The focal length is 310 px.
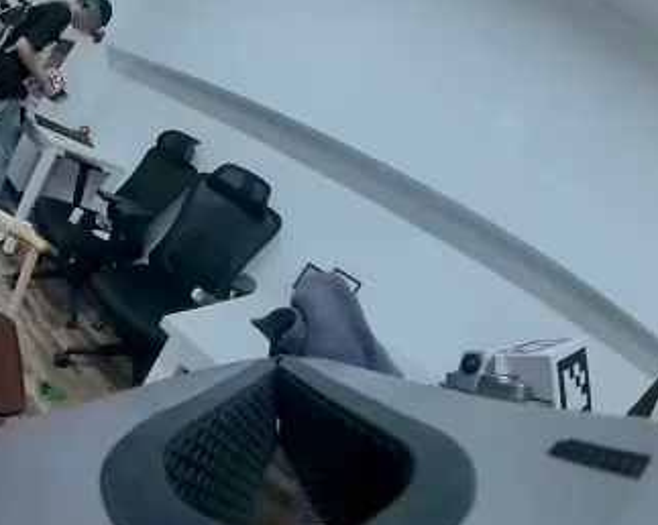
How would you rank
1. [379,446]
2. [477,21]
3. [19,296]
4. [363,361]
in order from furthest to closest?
[477,21] > [19,296] > [363,361] > [379,446]

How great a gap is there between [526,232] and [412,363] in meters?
0.79

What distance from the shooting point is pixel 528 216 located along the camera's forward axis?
4.335 ft

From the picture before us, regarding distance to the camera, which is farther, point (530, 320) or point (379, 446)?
point (530, 320)

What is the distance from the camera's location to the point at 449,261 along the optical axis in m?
1.48

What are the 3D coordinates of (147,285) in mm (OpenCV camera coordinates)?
(-795, 123, 1222)

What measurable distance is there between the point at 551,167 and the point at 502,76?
19.63 inches

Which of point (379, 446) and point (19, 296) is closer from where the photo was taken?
point (379, 446)

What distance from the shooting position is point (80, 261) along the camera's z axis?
1425mm

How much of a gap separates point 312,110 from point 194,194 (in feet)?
2.44

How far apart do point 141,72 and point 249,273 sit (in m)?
1.69

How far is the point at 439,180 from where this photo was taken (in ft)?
4.48

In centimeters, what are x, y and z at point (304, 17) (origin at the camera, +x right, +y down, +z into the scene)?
(-9.2, -135.1, 138.1)

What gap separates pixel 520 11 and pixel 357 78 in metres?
1.01

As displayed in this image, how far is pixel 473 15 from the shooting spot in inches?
49.86

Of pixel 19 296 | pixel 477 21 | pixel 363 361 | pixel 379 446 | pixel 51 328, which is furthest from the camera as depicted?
pixel 477 21

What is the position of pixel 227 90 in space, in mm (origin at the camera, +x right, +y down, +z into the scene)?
(-546, -952, 1468)

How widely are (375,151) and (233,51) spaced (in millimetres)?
1021

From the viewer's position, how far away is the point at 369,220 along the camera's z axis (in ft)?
4.99

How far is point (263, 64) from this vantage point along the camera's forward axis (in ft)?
4.70

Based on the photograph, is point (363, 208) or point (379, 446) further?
point (363, 208)

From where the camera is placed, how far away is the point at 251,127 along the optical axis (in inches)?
62.44

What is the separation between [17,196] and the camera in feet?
5.44
